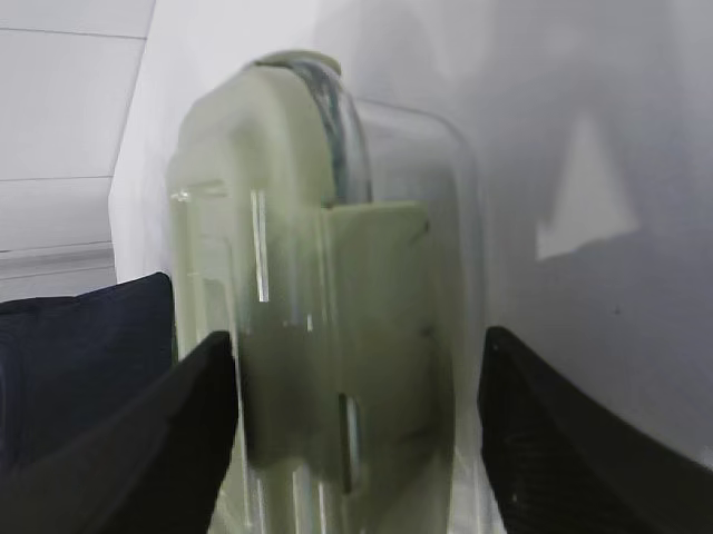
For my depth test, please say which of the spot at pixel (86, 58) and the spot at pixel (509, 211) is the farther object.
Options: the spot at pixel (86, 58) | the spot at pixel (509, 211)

the spot at pixel (86, 58)

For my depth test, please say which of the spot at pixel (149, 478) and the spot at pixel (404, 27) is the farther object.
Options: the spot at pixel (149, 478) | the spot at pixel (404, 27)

the spot at pixel (404, 27)

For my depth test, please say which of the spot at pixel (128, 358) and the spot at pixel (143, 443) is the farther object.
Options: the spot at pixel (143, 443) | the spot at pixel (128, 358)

the spot at pixel (128, 358)

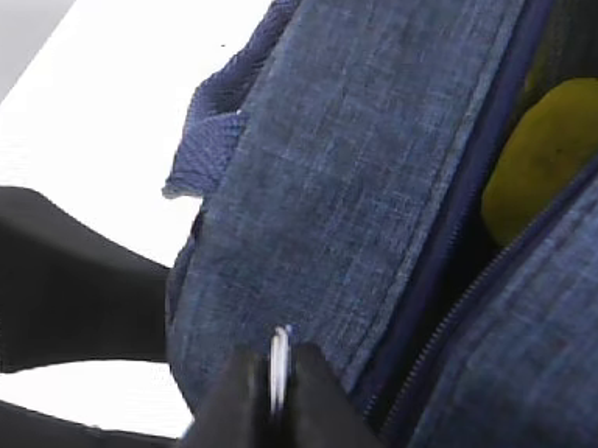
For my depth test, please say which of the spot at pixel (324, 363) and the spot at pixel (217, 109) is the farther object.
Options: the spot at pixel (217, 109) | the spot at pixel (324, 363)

the spot at pixel (217, 109)

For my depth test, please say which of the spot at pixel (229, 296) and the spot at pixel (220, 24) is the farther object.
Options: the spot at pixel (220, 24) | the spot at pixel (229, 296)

the spot at pixel (220, 24)

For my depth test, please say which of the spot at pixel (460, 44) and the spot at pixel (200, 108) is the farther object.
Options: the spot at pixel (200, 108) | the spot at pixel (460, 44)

the spot at pixel (200, 108)

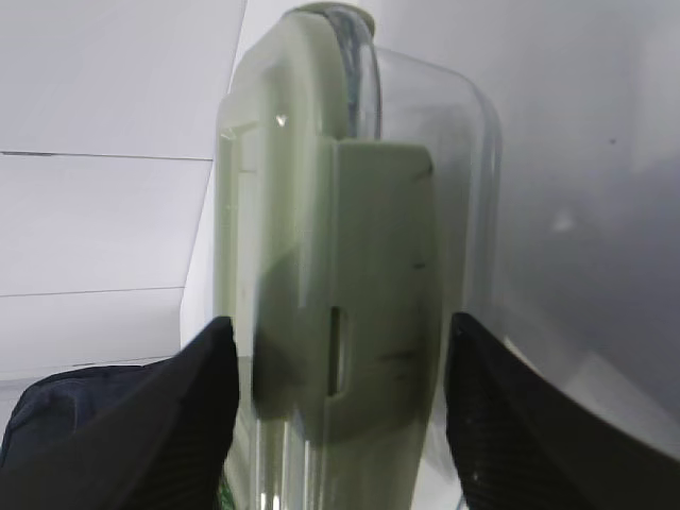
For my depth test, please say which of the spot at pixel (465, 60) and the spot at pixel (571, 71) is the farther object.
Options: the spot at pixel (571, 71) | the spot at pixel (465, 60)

the spot at pixel (465, 60)

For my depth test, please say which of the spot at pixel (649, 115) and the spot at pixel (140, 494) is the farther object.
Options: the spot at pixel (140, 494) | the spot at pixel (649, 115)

the spot at pixel (649, 115)

